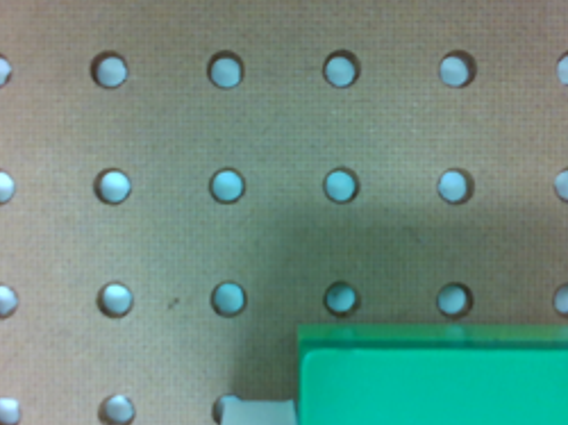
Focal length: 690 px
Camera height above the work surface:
0.154 m
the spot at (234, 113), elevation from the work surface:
0.000 m
